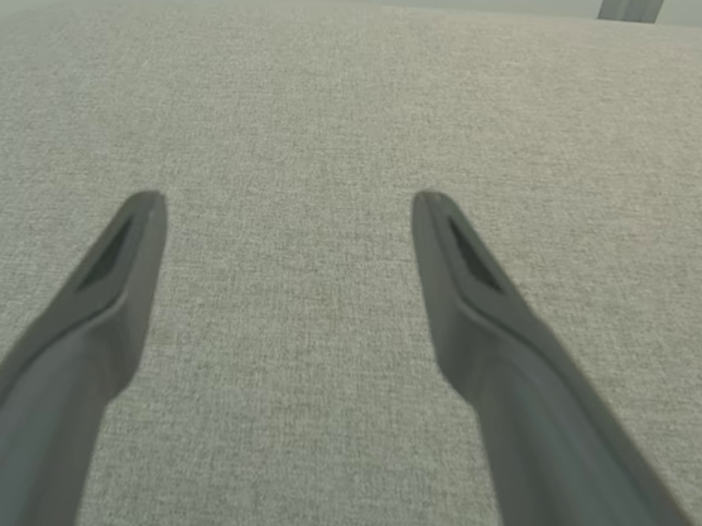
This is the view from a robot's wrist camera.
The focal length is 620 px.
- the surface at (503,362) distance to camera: 3.1in.
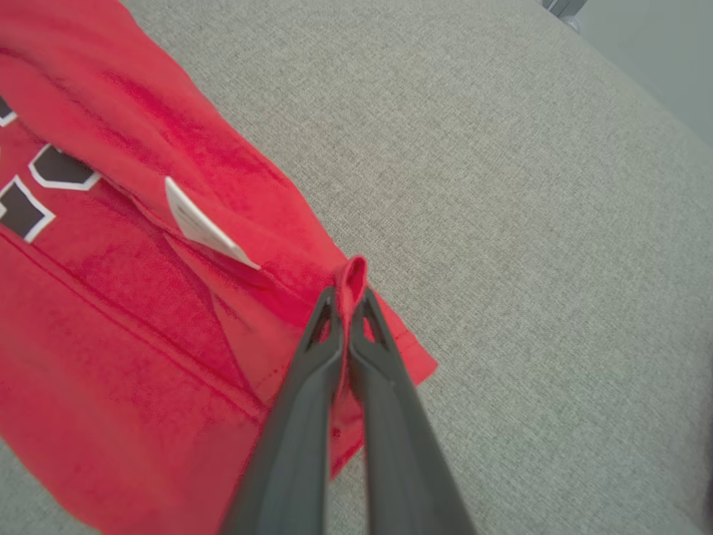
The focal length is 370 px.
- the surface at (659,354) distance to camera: 7.9in.
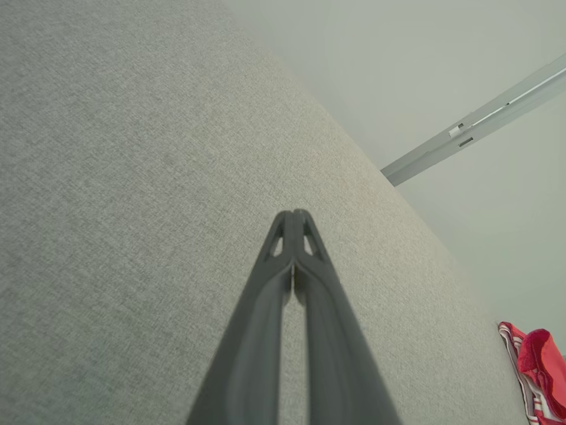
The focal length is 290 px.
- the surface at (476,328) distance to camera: 16.7in.
